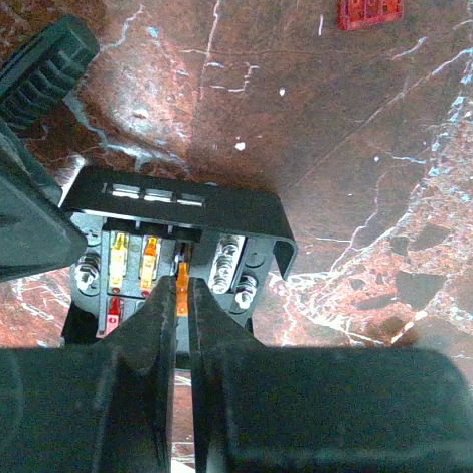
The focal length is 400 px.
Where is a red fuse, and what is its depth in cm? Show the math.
Location: (361, 7)
Edges: (338, 10), (403, 10)
Span in pixels = 403 - 338 = 65 px
True span ≈ 2.0 cm
Depth = focal length * true span / span in pixels = 400 * 2.0 / 65 = 12.3 cm
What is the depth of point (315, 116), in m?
0.15
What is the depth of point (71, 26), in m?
0.12
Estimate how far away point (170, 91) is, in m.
0.14
